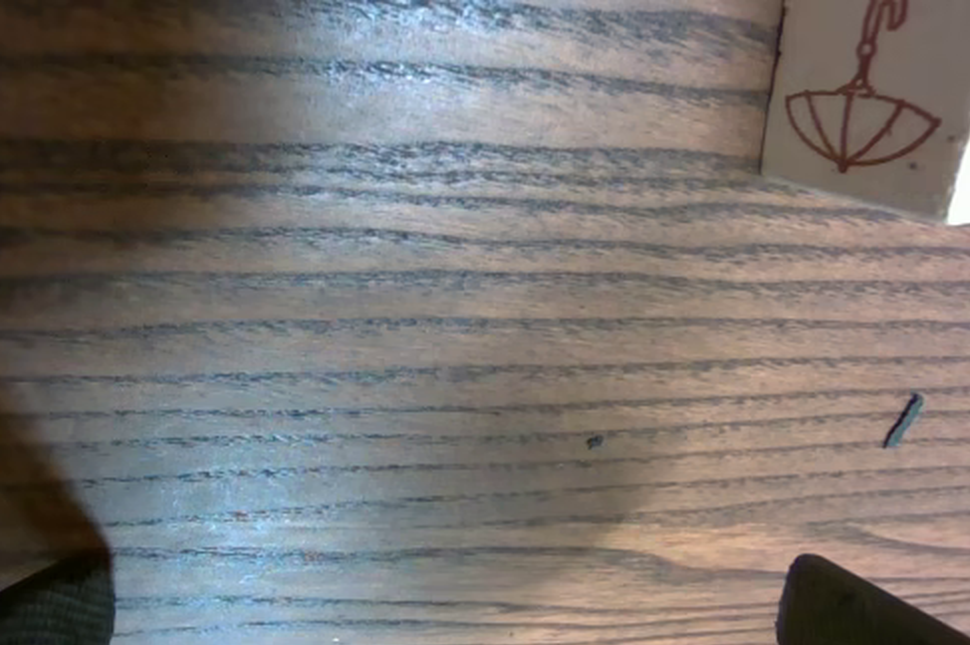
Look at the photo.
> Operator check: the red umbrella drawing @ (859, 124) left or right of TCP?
Right.
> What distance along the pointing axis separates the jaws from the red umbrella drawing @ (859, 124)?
Around 1.6cm.
